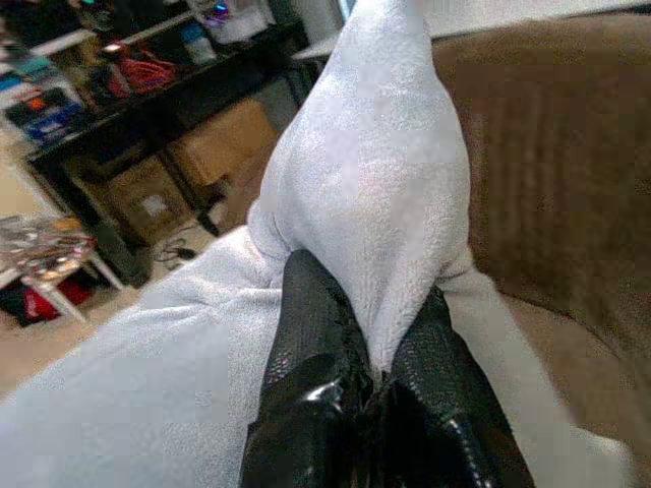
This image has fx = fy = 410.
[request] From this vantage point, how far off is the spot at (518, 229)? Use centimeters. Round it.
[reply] The camera sees the spot at (518, 229) at a depth of 58 cm.
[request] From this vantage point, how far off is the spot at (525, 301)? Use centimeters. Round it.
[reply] The camera sees the spot at (525, 301) at a depth of 64 cm.
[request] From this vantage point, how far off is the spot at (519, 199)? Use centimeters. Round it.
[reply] The camera sees the spot at (519, 199) at a depth of 57 cm.
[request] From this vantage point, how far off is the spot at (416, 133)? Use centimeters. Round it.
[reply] The camera sees the spot at (416, 133) at a depth of 8 cm.
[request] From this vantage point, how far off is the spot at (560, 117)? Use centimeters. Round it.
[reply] The camera sees the spot at (560, 117) at a depth of 50 cm.
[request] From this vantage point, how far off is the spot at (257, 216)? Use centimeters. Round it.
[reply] The camera sees the spot at (257, 216) at a depth of 14 cm.
